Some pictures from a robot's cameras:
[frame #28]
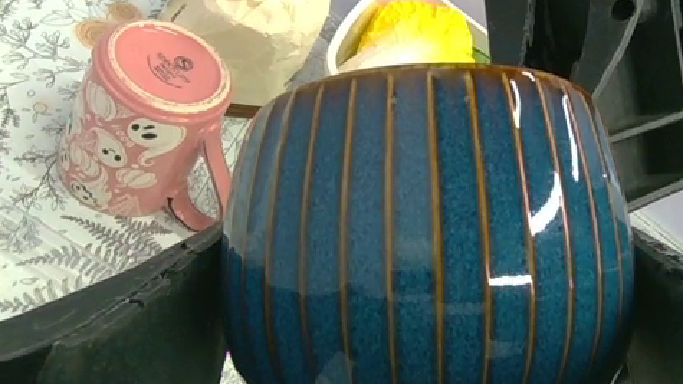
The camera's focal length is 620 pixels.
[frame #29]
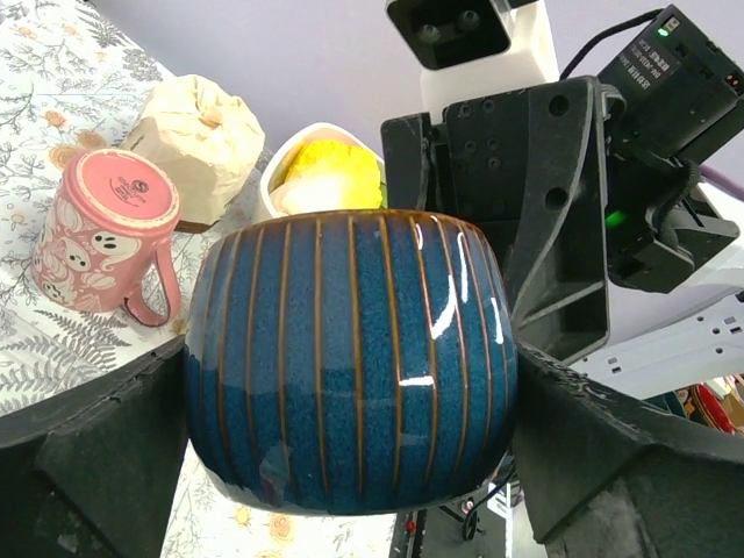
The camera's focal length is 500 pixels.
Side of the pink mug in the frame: left.
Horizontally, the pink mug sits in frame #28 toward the left.
